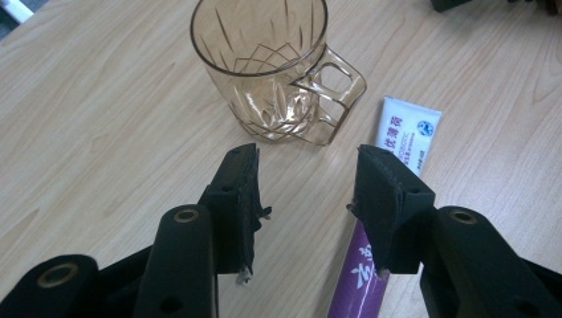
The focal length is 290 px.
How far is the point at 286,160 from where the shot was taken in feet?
0.78

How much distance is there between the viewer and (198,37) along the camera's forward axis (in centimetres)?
16.7

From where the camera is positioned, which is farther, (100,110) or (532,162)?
(100,110)

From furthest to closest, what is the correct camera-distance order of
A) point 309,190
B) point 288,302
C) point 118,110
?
point 118,110 > point 309,190 > point 288,302

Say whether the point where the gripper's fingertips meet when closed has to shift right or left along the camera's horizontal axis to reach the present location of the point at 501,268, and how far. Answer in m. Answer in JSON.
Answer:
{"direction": "right", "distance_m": 0.031}

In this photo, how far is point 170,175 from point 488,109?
0.27 meters

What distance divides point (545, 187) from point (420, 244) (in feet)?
0.67

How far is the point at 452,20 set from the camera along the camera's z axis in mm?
264

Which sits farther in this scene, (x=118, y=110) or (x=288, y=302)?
(x=118, y=110)

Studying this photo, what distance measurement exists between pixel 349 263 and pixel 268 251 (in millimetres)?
61

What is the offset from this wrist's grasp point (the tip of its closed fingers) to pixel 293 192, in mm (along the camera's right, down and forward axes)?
(0, 19, 113)

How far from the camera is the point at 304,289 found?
8.01 inches

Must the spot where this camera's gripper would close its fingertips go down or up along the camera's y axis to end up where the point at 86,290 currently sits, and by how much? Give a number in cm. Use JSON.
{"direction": "down", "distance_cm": 1.7}

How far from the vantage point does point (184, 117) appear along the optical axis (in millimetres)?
260

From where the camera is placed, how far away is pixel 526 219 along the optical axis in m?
0.20

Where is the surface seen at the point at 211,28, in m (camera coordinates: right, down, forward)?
(-0.044, -0.083, 0.183)

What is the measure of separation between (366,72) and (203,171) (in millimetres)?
167

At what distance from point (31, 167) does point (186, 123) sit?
0.486 ft

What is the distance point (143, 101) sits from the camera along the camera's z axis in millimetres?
270

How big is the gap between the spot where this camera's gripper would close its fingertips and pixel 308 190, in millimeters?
115

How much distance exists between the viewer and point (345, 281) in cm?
18.1

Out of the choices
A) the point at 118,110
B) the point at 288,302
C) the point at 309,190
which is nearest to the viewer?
the point at 288,302

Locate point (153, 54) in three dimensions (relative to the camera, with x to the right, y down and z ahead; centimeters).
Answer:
(-12.9, -10.5, 28.8)

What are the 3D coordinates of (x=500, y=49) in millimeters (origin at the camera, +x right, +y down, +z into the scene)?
(192, -96, 249)

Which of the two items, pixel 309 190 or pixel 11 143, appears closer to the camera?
pixel 309 190

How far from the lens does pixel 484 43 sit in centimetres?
25.3

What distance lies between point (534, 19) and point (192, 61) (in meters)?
0.32
